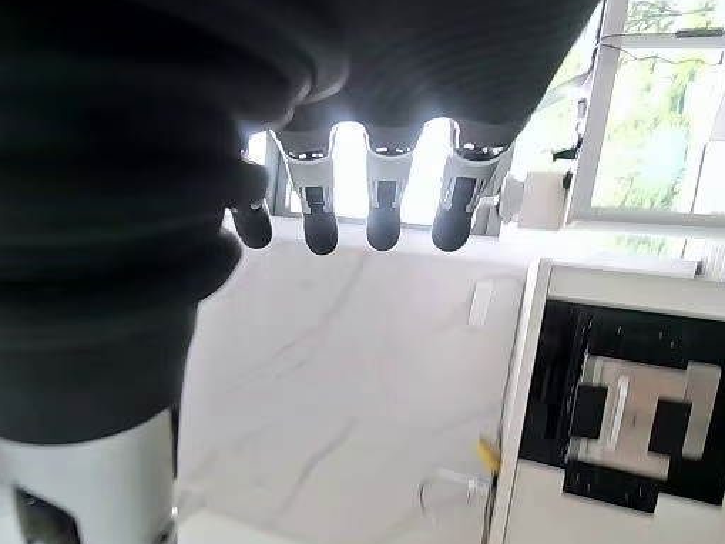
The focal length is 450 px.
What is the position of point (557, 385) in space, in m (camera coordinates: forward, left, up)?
(1.384, -0.595, -0.349)

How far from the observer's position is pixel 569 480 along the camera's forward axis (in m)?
1.371

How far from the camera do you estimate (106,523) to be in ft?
0.200

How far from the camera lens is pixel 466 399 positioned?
1449 mm

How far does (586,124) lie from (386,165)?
148.5cm

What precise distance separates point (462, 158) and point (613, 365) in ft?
4.742

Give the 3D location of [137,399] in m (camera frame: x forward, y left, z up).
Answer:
(0.059, 0.031, -0.018)

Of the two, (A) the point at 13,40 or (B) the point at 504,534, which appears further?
(B) the point at 504,534

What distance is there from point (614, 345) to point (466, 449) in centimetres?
55.0

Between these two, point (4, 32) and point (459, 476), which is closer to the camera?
point (4, 32)

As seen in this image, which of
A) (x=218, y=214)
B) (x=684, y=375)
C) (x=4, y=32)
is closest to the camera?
(x=4, y=32)

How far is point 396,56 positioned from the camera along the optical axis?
0.072 metres

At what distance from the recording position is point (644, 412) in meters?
1.334

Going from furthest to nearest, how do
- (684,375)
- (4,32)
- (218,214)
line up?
(684,375) → (218,214) → (4,32)

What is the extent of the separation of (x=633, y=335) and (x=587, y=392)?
21.1 cm

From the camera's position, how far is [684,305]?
1328mm

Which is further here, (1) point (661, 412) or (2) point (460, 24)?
(1) point (661, 412)

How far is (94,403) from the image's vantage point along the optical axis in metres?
0.056

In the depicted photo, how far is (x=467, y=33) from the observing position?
0.220 ft

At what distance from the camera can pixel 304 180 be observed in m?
0.154

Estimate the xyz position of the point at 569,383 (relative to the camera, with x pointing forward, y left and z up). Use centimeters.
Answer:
(137.8, -62.7, -34.3)

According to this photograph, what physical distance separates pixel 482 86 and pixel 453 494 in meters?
1.589

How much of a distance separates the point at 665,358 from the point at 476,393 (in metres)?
0.541
